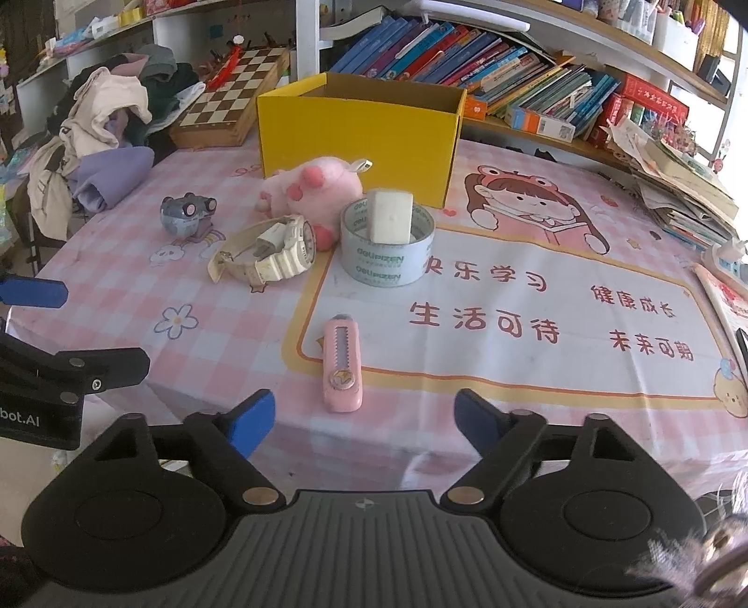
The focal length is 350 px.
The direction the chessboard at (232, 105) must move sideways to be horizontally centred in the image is right.
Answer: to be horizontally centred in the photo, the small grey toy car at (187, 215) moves right.
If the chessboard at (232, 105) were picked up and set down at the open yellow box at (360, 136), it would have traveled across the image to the right.
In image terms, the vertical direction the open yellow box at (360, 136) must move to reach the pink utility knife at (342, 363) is down.
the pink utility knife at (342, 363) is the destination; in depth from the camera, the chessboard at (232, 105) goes closer
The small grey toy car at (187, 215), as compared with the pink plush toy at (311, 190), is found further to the left in the image.
